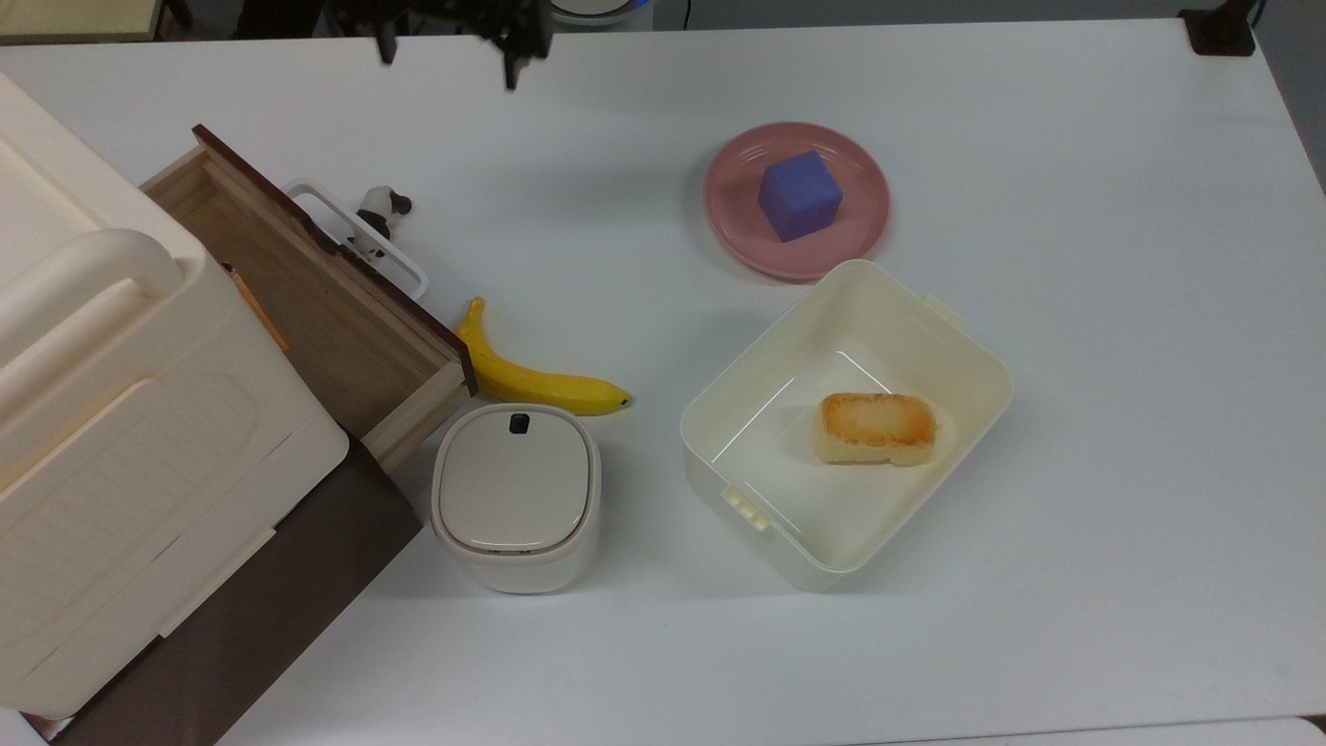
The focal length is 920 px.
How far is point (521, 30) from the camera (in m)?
0.647
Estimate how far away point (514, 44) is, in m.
0.640
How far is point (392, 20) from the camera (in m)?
0.627
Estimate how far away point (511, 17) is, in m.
0.640
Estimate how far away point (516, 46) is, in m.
0.642
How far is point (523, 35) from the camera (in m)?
0.644
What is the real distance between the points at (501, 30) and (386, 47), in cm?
9.5
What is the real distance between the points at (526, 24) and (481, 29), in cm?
3.2
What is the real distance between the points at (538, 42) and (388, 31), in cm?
11.7
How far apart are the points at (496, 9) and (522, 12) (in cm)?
3.6
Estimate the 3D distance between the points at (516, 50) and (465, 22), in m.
0.040
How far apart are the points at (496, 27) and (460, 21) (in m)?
0.024
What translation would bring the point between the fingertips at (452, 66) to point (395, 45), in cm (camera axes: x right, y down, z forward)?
-4.1, -1.4, -0.7
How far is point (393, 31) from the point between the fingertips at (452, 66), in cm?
4.7
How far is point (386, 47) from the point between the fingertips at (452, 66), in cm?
4.8
